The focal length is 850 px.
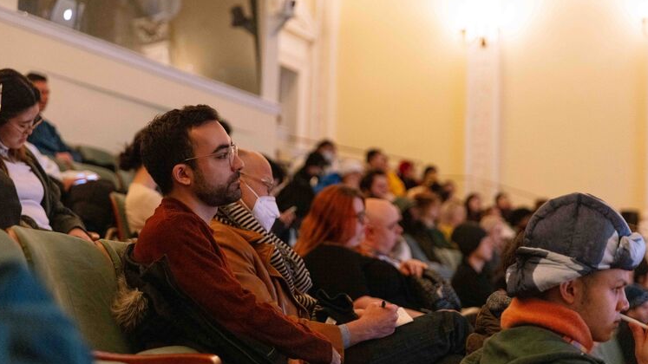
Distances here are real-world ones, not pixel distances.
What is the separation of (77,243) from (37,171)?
1042 mm

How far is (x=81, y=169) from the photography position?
466 cm

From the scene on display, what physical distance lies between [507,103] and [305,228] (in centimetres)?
929

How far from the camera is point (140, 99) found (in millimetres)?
6600

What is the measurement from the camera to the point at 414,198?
6993 mm

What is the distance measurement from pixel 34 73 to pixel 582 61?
884cm

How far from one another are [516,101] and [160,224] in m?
10.6

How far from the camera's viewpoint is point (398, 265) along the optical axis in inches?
160

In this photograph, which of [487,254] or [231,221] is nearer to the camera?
[231,221]

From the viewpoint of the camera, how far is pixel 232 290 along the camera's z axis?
2.11 metres

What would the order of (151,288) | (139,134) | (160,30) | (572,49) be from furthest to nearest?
(572,49) > (160,30) > (139,134) > (151,288)

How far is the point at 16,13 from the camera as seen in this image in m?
5.37

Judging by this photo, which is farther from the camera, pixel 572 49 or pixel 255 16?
pixel 572 49

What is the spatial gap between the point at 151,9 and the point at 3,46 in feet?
6.14

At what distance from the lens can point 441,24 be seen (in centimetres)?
1284

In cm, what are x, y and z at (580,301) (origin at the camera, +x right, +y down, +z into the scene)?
(49, 23, 163)

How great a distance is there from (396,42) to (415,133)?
4.82 feet

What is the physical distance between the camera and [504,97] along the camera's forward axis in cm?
1239

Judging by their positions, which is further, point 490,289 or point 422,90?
point 422,90

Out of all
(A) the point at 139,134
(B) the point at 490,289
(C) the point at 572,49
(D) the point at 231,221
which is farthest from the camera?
(C) the point at 572,49

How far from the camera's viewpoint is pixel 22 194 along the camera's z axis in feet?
9.74

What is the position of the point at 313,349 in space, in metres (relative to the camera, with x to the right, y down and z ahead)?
(-0.03, 0.44, 2.24)

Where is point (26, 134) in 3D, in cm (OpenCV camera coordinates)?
(-103, -16, 296)
